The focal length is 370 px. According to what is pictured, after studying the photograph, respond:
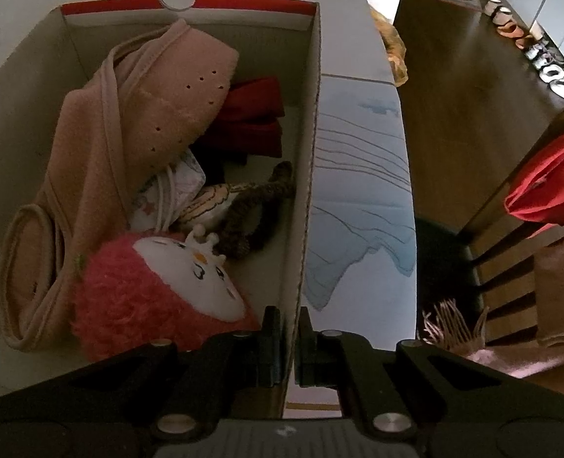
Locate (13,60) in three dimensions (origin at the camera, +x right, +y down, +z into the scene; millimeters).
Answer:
(-184, -115, 182)

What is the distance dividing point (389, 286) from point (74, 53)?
309 mm

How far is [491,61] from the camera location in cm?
159.1

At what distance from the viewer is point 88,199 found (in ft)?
0.553

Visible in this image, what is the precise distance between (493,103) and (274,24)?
5.247 ft

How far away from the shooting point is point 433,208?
3.702 ft

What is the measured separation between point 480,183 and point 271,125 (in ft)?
3.977

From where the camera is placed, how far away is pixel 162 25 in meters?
0.232

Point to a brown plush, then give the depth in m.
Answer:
(259, 205), 0.230 m

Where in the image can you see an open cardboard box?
(305,175)

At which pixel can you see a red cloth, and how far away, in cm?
[253,116], 21.6 cm

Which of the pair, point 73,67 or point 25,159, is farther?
point 73,67

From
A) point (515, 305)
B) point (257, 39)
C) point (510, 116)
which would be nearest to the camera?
point (257, 39)

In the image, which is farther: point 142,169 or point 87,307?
point 142,169

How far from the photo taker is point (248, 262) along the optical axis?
23.3 cm

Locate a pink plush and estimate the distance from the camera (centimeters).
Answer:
(155, 293), 14.0 centimeters

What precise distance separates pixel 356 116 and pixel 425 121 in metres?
1.177

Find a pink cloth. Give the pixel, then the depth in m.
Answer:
[107,156], 0.179 m

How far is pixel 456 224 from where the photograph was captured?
1100mm

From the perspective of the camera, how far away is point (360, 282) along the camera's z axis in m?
0.234

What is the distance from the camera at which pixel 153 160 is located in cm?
19.4

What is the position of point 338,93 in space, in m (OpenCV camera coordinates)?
(0.051, -0.123, 0.316)
